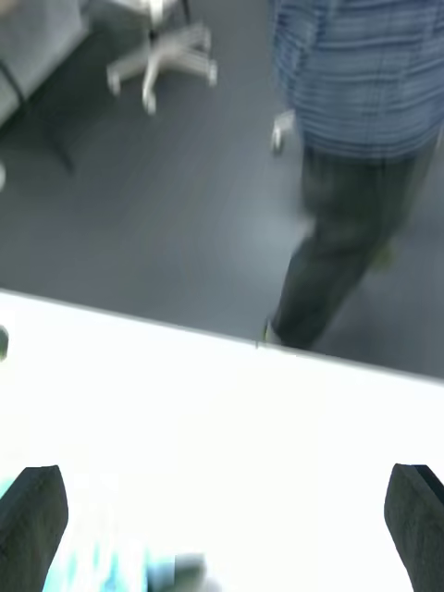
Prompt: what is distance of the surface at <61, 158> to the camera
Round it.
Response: 6 feet

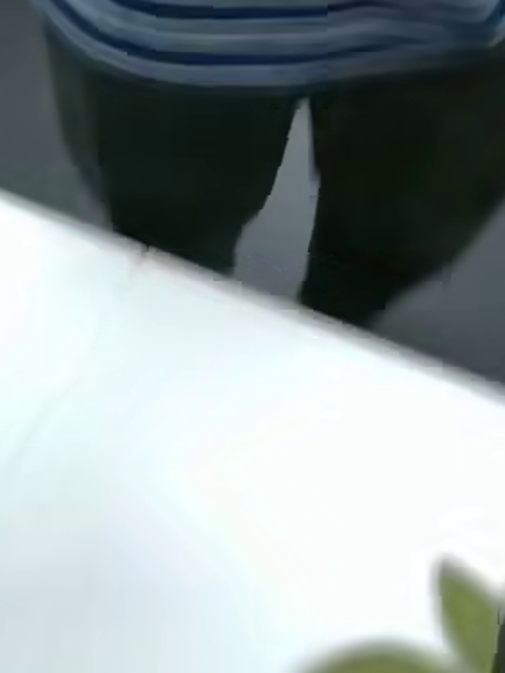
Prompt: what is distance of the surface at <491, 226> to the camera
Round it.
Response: 4 feet

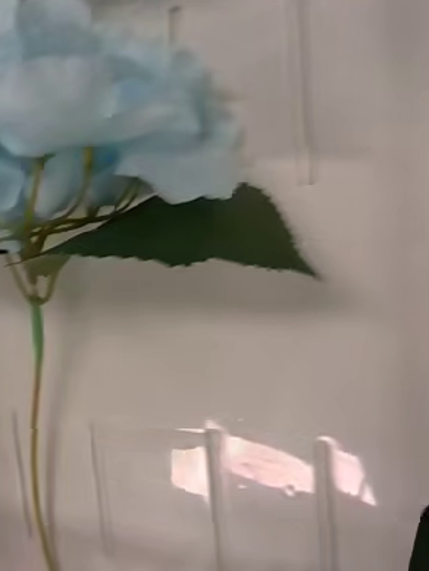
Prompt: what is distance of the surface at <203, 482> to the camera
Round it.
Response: 1 foot

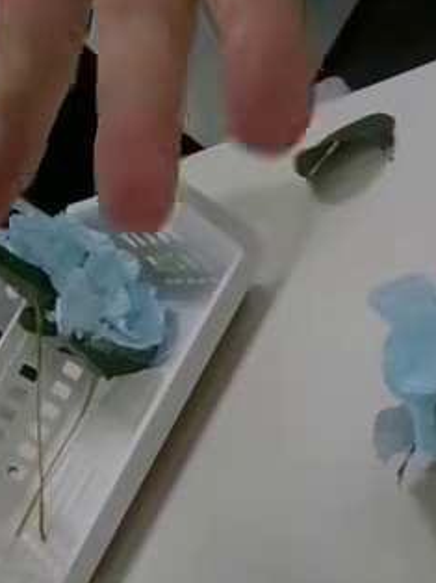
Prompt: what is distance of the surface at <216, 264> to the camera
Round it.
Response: 2 feet

